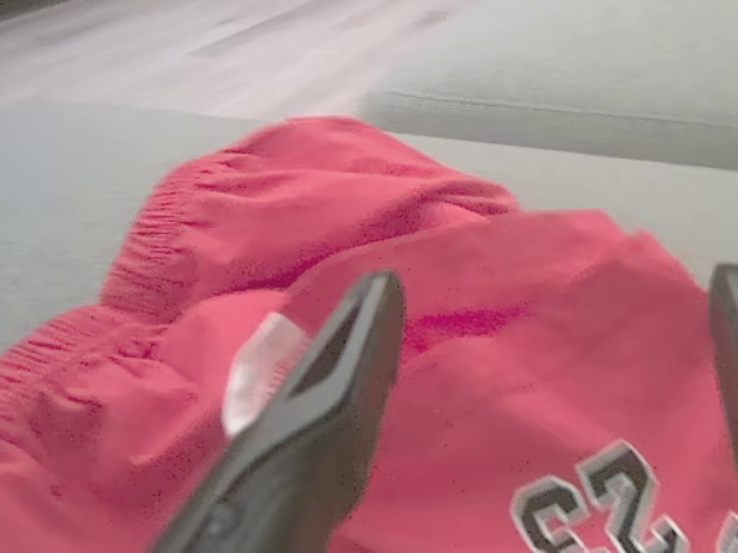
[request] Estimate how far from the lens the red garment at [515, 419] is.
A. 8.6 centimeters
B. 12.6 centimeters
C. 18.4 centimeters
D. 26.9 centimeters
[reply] C.
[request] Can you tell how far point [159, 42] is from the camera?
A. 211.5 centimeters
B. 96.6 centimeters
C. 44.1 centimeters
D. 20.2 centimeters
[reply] A.
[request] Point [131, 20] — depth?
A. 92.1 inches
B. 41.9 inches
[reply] A.
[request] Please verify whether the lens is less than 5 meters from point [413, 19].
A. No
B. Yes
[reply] B.
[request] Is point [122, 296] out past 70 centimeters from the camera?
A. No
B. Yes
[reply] A.
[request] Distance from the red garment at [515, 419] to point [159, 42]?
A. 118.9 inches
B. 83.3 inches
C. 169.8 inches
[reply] B.
